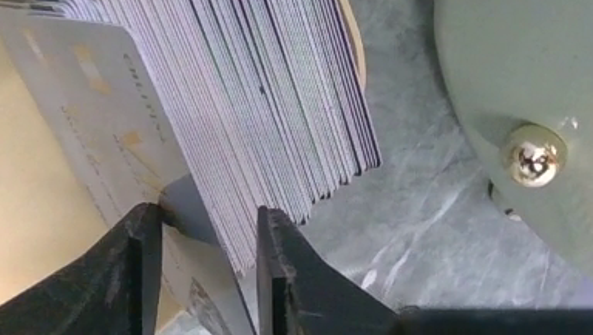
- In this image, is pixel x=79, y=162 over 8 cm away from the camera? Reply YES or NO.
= YES
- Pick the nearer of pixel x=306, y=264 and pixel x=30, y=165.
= pixel x=306, y=264
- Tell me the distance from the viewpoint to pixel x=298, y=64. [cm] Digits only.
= 16.7
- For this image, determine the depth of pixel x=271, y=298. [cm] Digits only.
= 9.2
